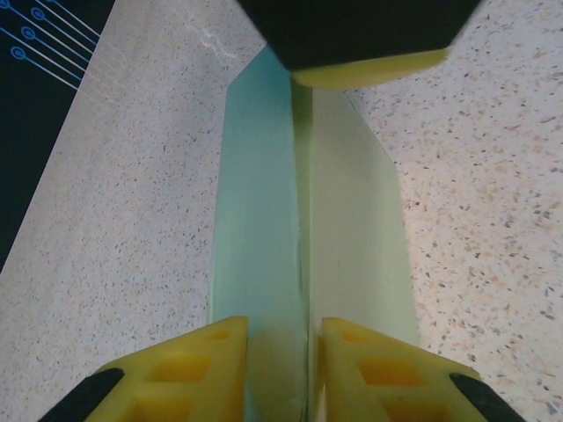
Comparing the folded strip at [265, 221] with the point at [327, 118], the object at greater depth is the point at [327, 118].
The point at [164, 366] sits 0.070 m from the camera.
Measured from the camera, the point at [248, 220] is 0.107 m away.
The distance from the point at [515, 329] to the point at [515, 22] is 0.171 m.
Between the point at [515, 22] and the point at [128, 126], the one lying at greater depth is the point at [128, 126].
